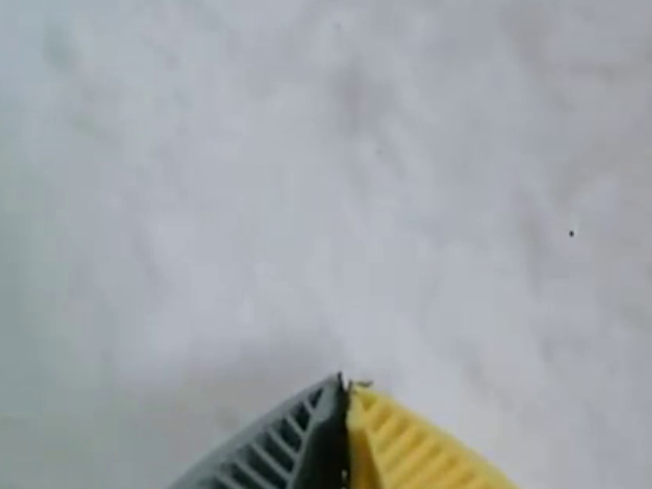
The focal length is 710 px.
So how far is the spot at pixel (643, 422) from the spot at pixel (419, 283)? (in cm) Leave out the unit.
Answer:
5.0
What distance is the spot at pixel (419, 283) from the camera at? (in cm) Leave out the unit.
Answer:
13.8
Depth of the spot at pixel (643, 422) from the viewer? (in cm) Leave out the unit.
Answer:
12.8
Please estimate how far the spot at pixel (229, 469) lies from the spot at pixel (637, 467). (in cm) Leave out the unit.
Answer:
7.7
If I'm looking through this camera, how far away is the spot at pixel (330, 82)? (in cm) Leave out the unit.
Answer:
14.7
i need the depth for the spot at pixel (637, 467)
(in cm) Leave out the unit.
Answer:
12.7
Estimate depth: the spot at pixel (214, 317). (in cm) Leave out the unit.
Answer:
14.2
